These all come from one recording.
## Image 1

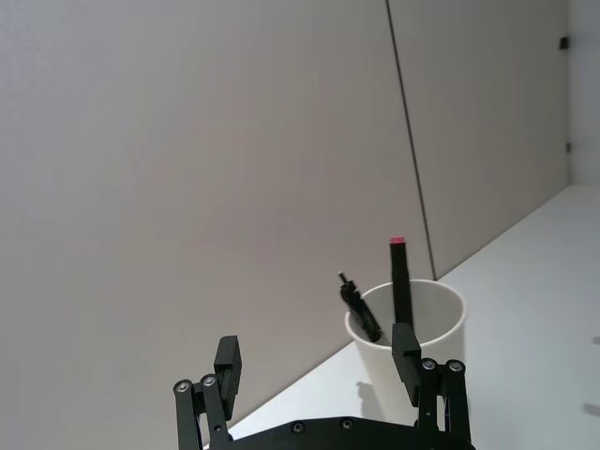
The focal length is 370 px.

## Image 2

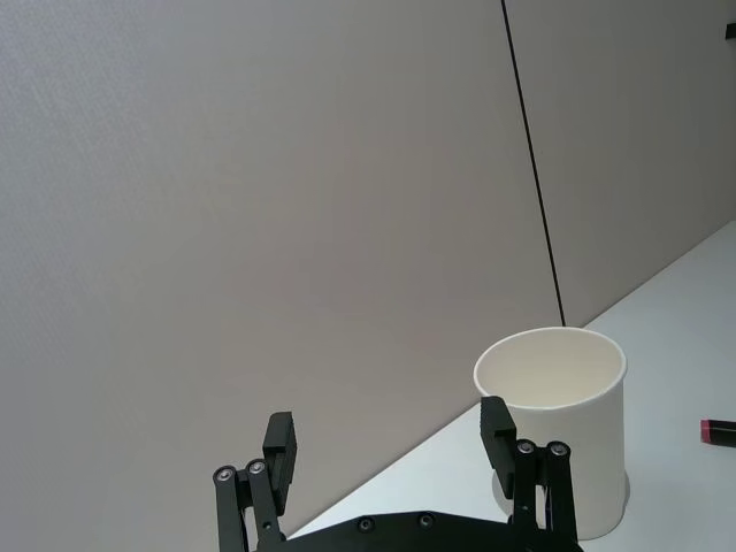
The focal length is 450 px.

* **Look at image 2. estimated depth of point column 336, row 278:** 0.347m
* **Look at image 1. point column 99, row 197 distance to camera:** 0.276m
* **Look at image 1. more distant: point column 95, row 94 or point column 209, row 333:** point column 209, row 333
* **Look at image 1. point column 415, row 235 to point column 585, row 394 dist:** 0.230m
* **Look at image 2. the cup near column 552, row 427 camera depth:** 0.236m
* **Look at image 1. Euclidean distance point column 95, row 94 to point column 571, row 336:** 0.467m
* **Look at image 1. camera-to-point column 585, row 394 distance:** 0.292m
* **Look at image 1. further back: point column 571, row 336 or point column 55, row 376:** point column 571, row 336
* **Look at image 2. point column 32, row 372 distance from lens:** 0.256m
